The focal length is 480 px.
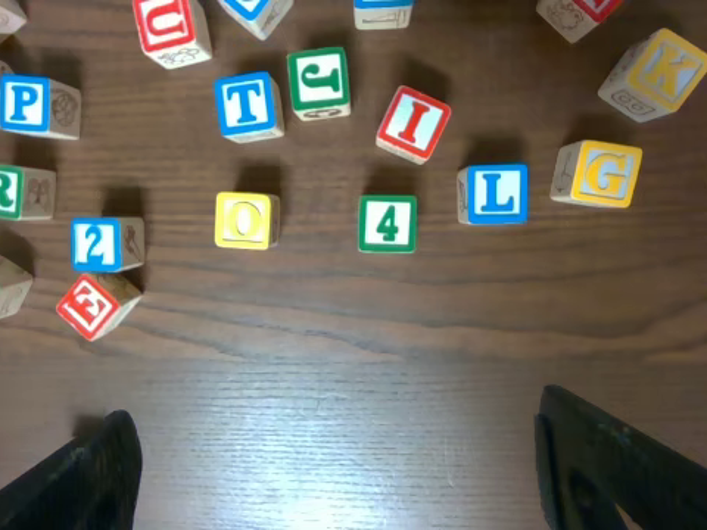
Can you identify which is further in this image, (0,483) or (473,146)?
(0,483)

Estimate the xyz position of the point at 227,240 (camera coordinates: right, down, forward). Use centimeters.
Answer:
(-6.9, -1.3, 25.9)

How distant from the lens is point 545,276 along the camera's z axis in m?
0.287

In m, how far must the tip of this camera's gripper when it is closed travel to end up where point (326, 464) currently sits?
0.231

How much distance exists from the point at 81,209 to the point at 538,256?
11.05 inches

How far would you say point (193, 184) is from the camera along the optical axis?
28.6cm

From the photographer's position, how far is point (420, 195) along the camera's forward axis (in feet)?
0.930

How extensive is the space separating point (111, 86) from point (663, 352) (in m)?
0.366

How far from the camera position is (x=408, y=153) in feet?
0.839

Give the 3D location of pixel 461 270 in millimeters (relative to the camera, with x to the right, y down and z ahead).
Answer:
(64, 3, 288)

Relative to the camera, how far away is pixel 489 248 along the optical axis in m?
0.286

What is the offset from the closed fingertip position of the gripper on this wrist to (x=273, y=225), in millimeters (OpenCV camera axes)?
(-39, -56, 173)

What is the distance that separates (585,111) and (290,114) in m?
0.167

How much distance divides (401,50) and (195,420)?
0.260m

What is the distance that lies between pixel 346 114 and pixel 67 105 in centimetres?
16.4

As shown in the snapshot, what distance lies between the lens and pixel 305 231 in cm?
28.8

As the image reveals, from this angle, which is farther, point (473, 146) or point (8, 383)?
point (8, 383)

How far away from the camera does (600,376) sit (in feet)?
0.961

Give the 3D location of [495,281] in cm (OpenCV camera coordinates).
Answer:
(8.3, 1.0, 28.8)

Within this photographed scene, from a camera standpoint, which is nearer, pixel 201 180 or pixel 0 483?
pixel 201 180

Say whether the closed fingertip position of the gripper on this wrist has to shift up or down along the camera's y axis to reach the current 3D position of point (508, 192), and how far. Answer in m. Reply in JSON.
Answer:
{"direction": "up", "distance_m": 0.072}

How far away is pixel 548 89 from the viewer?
0.274 meters

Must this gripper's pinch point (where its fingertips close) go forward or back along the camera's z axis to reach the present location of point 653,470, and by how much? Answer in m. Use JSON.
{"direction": "back", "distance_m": 0.030}

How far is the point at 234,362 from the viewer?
0.981ft

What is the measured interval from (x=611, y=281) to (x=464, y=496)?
159 mm
